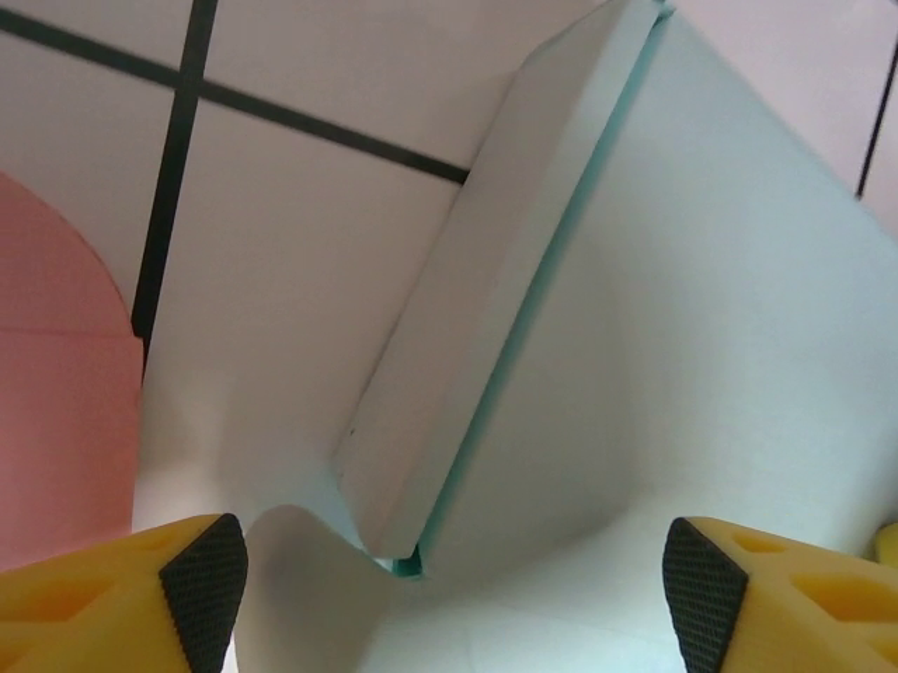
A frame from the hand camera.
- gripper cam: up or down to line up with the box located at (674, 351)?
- up
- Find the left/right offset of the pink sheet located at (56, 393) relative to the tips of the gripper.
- 6.9 cm left
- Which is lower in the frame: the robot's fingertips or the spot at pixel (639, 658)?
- the spot at pixel (639, 658)
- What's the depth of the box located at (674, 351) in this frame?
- 10.2 cm
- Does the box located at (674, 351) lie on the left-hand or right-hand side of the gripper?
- right
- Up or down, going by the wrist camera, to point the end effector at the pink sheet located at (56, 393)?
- up
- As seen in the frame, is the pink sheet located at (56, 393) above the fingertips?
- yes
